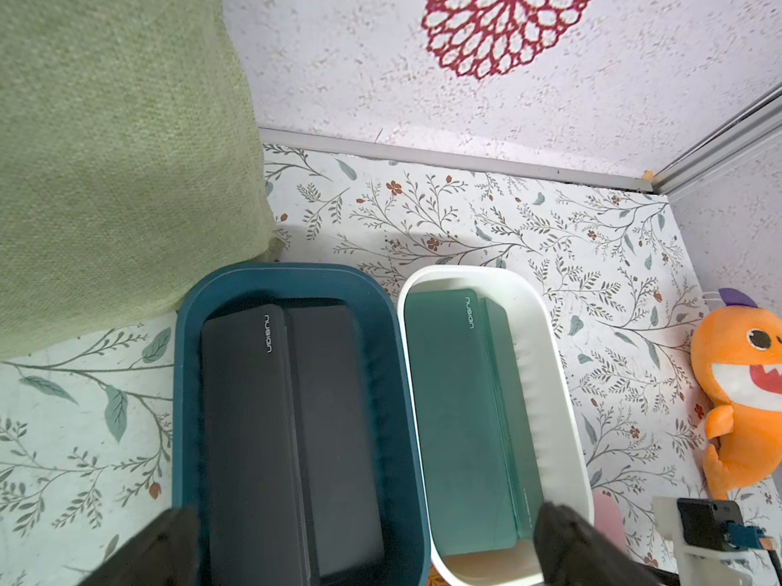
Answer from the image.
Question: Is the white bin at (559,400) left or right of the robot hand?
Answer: Right.

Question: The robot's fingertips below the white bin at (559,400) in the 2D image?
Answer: Yes.

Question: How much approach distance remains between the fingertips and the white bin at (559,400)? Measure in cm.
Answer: 21.3 centimetres.

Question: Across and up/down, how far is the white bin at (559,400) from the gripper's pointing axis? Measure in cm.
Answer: 16.7 centimetres right / 13.5 centimetres down.

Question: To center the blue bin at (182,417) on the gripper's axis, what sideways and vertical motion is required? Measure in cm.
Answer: 12.5 centimetres left / 7.7 centimetres down.

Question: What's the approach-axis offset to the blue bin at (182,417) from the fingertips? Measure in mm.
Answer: 126 millimetres.

